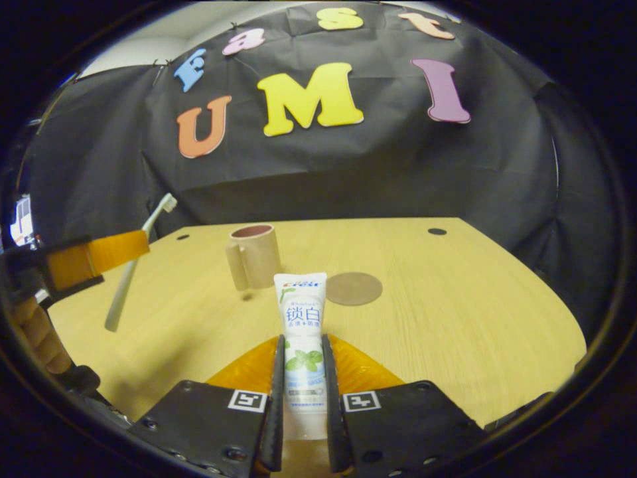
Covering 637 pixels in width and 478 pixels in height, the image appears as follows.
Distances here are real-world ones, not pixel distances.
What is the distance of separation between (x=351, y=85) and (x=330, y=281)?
27.37 inches

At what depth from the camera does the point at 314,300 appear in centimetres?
14.7

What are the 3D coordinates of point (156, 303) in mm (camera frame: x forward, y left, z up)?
(281, 288, -130)

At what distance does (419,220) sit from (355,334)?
0.498m

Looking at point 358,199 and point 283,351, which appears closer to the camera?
point 283,351

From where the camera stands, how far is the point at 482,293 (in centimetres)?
24.8

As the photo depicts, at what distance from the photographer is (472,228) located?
50.1 centimetres

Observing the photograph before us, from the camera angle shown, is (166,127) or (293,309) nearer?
(293,309)

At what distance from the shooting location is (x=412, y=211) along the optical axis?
63.9 centimetres

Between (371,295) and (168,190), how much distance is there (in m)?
1.059

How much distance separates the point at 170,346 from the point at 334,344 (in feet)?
0.758

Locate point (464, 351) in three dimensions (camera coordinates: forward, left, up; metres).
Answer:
(0.163, -0.168, -0.141)

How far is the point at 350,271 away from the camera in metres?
0.364

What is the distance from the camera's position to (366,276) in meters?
0.343

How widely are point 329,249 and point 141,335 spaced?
410mm

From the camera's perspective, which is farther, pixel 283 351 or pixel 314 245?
pixel 314 245

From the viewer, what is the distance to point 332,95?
561mm

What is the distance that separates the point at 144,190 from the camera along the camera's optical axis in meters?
0.883

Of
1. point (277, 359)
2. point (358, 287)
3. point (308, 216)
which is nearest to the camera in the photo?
point (277, 359)

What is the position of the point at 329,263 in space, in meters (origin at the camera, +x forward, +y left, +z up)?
(0.400, -0.021, -0.052)

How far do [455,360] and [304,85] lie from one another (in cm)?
89.5

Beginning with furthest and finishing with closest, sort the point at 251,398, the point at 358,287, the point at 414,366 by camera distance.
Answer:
the point at 358,287
the point at 414,366
the point at 251,398

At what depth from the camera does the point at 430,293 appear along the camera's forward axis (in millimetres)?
276
